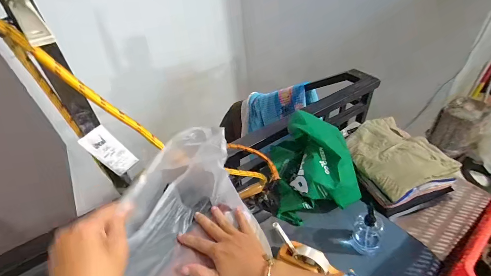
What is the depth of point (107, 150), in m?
0.550
